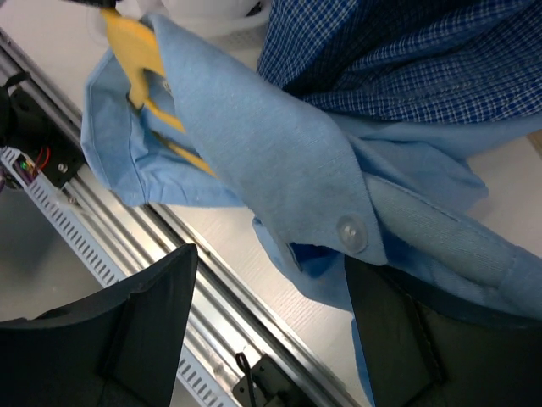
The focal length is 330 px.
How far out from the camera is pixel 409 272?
0.108 meters

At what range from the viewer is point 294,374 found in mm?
426

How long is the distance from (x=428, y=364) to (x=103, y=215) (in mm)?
539

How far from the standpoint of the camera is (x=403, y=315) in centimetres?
8.2

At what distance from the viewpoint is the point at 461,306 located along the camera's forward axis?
3.04 inches

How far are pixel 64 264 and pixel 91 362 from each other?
0.554 meters

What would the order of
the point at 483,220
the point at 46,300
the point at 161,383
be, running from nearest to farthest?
the point at 161,383, the point at 483,220, the point at 46,300

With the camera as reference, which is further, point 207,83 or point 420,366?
point 207,83

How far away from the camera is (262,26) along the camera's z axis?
1.307 ft

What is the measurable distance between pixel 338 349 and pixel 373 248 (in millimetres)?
366

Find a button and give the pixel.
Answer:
[349, 229]

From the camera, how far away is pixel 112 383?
2.78 inches

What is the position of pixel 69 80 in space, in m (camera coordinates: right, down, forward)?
(-0.350, -0.217, 0.561)

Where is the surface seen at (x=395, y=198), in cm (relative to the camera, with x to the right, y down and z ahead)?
(3.3, -0.2, 9.1)

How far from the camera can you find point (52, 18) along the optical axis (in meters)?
0.584

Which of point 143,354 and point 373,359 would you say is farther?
point 373,359

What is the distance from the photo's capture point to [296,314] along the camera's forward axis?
43.6 centimetres

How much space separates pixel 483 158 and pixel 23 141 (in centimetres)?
65.5
